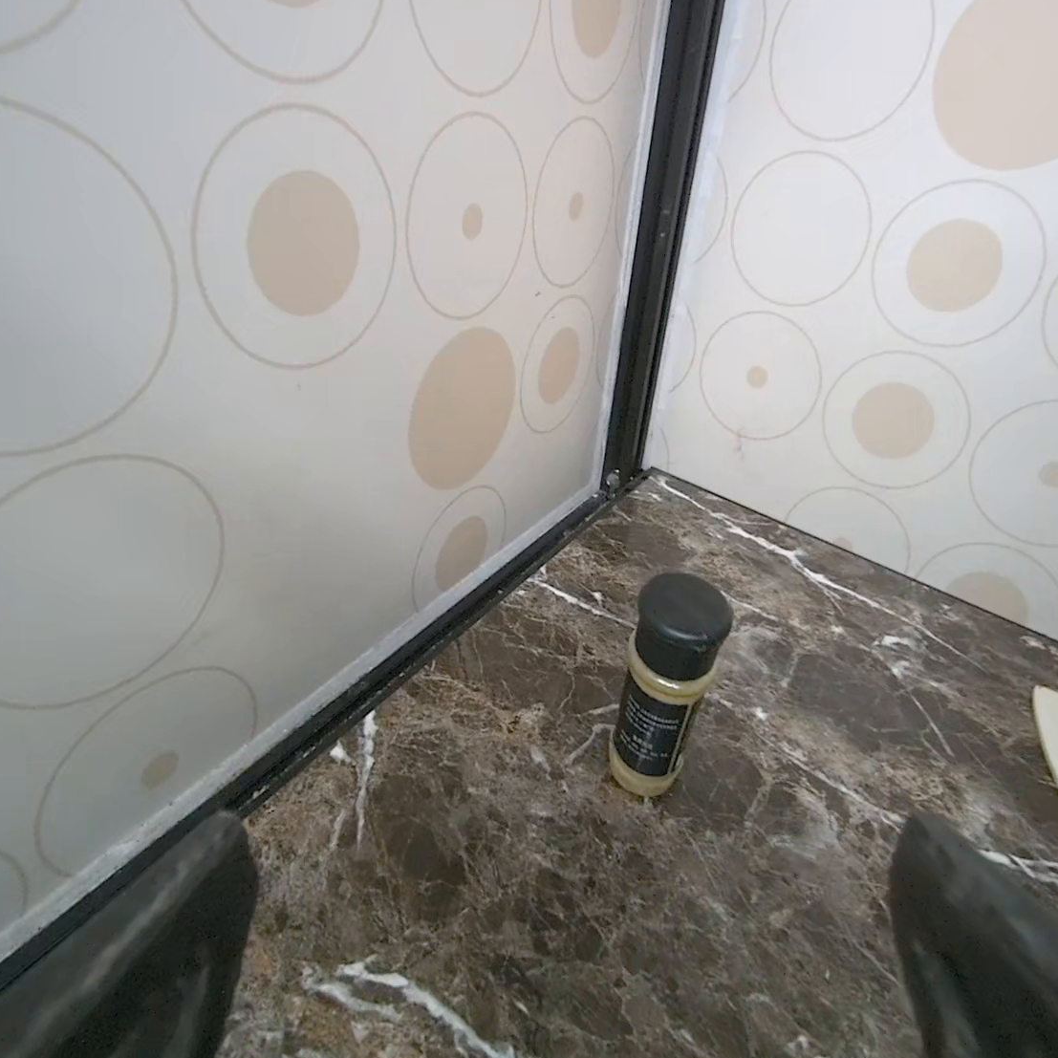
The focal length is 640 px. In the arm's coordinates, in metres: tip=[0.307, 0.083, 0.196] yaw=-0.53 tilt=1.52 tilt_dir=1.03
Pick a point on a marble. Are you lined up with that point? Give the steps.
Marble: pixel (496, 911)
Spot straight below the gripper: below the picture
Gap right in the picture ≈ -0.001 m
Gap up in the picture ≈ 0.096 m
Picture right, in the arm's axes = (cos(yaw), sin(yaw)) = (cos(-0.53), sin(-0.53)) = (0.863, -0.506)
Picture up, in the arm's axes = (-sin(yaw), cos(yaw)) = (0.506, 0.863)
Move = gap right × picture right + gap up × picture up = -0.001 × (0.863, -0.506) + 0.096 × (0.506, 0.863) = (0.048, 0.083) m
Goal = tip + move = (0.307, 0.083) + (0.048, 0.083) = (0.355, 0.166) m
Distance to move = √(0.048² + 0.083²) = 0.096 m
Lined up (within 0.02 m)? 0.096 ≥ 0.02, so no
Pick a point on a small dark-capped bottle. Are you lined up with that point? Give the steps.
Small dark-capped bottle: pixel (687, 616)
Spot straight below the gripper: below the picture
Gap right in the picture ≈ 0.065 m
Gap up in the picture ≈ 0.154 m
Picture right, in the arm's axes = (cos(yaw), sin(yaw)) = (cos(-0.53), sin(-0.53)) = (0.863, -0.506)
Picture up, in the arm's axes = (-sin(yaw), cos(yaw)) = (0.506, 0.863)
Move = gap right × picture right + gap up × picture up = 0.065 × (0.863, -0.506) + 0.154 × (0.506, 0.863) = (0.134, 0.100) m
Goal = tip + move = (0.307, 0.083) + (0.134, 0.100) = (0.441, 0.183) m
Distance to move = √(0.134² + 0.100²) = 0.167 m
Lined up (within 0.02 m)? 0.167 ≥ 0.02, so no
